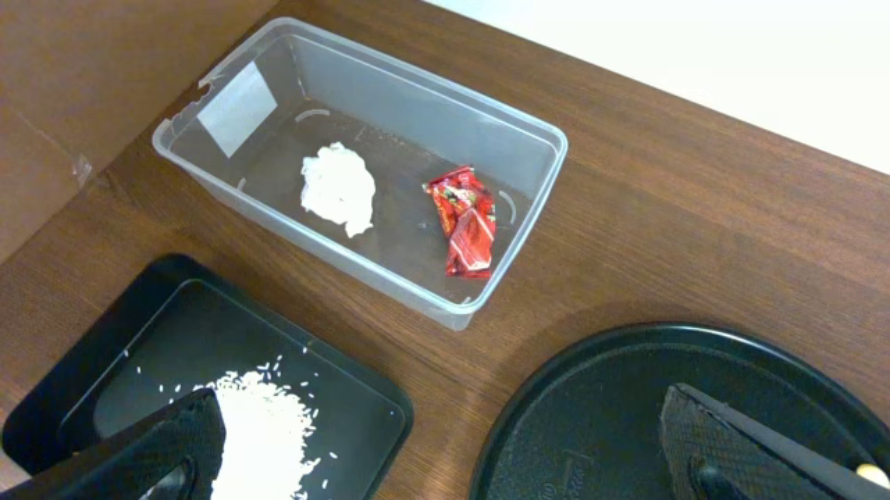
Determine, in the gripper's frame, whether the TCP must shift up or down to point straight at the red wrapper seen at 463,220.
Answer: down
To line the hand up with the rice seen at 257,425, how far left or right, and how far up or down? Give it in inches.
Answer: left: 6.1 inches, down: 8.6 inches
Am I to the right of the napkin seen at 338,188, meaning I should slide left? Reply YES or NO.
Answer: YES
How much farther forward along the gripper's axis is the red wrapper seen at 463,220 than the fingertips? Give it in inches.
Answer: about 12.5 inches
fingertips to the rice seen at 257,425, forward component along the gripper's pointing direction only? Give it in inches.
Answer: about 7.7 inches
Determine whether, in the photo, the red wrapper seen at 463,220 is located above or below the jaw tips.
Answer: above
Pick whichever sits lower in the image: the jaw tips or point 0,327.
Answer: the jaw tips
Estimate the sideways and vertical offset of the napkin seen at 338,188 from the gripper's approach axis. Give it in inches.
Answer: left: 4.1 inches, down: 2.5 inches
